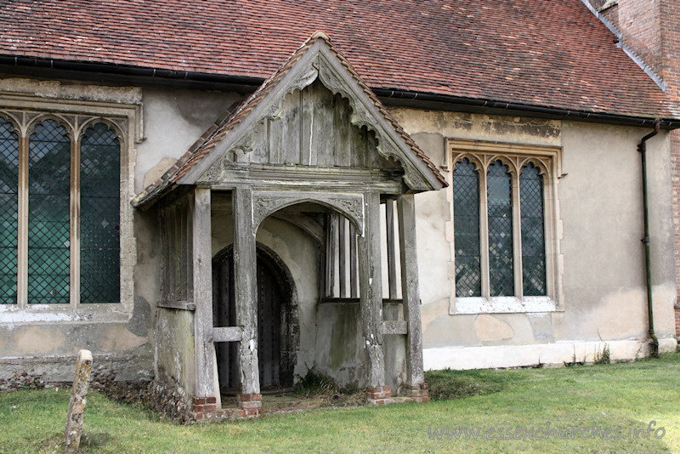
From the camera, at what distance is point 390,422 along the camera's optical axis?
7406 mm

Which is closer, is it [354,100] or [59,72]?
[354,100]

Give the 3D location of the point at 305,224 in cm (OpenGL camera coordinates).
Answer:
(-53, 5, -1105)

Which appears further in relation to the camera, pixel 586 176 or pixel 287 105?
pixel 586 176

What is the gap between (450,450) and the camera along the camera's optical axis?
634cm

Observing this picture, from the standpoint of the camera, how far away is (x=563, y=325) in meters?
12.6

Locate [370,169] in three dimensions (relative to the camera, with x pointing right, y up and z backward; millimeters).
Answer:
(374, 711, -8812)

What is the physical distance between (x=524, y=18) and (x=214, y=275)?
8.64 meters

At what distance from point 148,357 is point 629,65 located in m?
10.9

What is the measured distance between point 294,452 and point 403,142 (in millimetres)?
3939

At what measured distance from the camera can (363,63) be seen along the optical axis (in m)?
11.6

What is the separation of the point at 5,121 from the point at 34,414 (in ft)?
14.2

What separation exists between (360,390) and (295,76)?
162 inches

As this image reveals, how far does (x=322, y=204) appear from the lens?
873 centimetres

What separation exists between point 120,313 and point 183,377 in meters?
2.09

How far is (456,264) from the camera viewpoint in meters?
12.2

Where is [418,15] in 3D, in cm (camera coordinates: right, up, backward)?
(153, 411, -1384)

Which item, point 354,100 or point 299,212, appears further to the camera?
point 299,212

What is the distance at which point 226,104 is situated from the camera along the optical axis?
1074 centimetres

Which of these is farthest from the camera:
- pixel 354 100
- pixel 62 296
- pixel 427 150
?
pixel 427 150

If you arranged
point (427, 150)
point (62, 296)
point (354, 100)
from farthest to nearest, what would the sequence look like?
point (427, 150)
point (62, 296)
point (354, 100)

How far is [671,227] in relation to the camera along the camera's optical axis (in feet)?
44.0

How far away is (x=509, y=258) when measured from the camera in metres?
12.7
